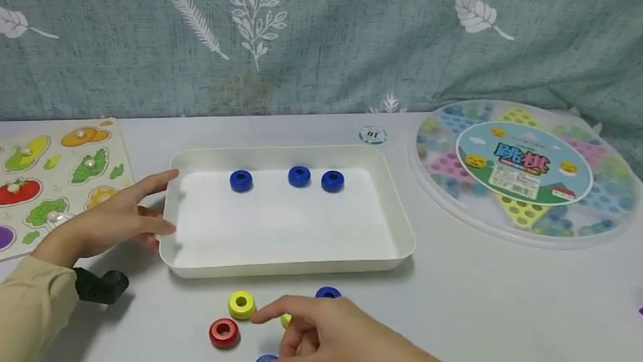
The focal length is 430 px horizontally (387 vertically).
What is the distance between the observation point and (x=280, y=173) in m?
0.570

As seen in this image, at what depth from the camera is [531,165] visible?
0.612 m

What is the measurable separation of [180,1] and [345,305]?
444 mm

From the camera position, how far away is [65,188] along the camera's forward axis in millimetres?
503

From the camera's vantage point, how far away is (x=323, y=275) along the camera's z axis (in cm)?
48.3

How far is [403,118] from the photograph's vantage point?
2.215 feet

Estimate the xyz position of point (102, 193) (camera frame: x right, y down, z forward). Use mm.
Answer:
(-272, 18, 504)

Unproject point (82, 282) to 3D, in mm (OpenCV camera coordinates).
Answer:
(-213, 101, 361)

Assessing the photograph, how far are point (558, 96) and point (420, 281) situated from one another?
0.446 m

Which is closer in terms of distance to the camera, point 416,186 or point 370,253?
point 370,253

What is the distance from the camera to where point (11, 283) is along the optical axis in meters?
0.309

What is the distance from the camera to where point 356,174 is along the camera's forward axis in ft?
1.919

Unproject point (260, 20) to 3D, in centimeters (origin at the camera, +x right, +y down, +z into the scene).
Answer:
(-8.0, -23.4, 55.7)

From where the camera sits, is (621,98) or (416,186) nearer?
(416,186)

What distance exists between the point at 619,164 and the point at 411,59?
0.314 metres

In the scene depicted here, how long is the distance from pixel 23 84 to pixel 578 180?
2.499 feet

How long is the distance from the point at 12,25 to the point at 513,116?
713 mm

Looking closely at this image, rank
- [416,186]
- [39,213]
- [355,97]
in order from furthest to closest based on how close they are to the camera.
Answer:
[355,97] → [416,186] → [39,213]

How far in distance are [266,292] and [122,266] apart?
0.159 meters

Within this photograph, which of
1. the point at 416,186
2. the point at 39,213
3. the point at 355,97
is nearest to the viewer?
the point at 39,213

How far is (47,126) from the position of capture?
0.584m

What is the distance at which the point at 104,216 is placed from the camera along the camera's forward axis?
386 mm
